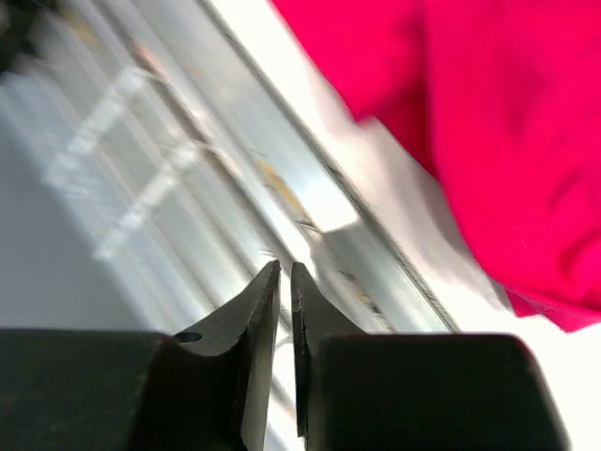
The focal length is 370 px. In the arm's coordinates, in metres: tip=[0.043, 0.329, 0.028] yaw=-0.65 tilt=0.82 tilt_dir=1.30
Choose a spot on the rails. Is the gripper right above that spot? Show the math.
Rails: at (142, 169)
Spot straight below the gripper: (303, 261)
Error right in the image: about -0.089 m
Error up in the image: about 0.041 m
Image right, in the arm's axes = (cos(yaw), sin(yaw)) = (cos(-0.65), sin(-0.65)) = (0.796, -0.605)
Image up, in the arm's axes = (-sin(yaw), cos(yaw)) = (0.605, 0.796)
Move = error right * image right + error up * image up = -0.089 * (0.796, -0.605) + 0.041 * (0.605, 0.796) = (-0.046, 0.086) m
Target = tip + move = (0.043, 0.329) + (-0.046, 0.086) = (-0.003, 0.415) m
Distance to move = sqrt((-0.046)^2 + 0.086^2) = 0.098 m
Lined up (within 0.02 m)? 0.098 >= 0.02, so no
